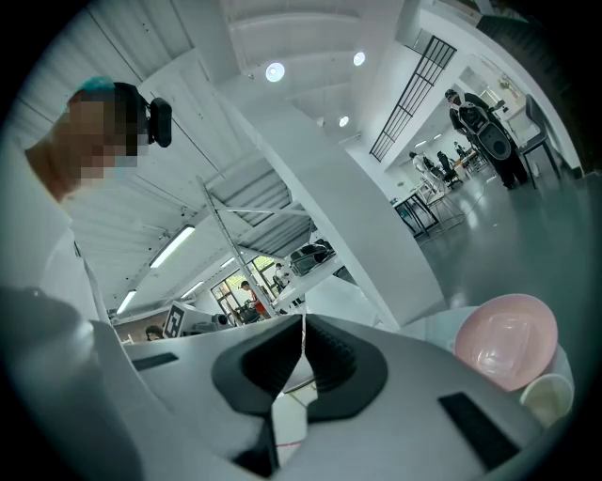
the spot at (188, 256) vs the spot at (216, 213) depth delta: 2.24 m
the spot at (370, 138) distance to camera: 5.25 m
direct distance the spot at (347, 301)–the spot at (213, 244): 3.55 m
